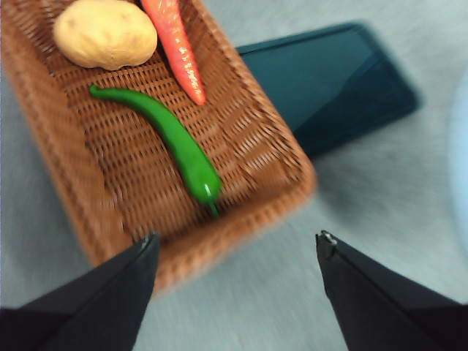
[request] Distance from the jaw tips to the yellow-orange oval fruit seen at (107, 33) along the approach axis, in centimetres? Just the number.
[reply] 21.9
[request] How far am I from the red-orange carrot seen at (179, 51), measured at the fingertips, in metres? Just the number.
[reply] 0.269
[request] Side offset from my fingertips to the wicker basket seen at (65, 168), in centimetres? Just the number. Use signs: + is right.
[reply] -12.9
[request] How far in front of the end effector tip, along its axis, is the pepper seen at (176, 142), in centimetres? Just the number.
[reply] 18.5
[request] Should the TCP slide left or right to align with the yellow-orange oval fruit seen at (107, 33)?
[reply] left
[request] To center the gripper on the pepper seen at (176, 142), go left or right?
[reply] left
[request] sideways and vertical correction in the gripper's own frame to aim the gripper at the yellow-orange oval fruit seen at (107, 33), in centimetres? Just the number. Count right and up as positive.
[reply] [-12.2, 8.7]
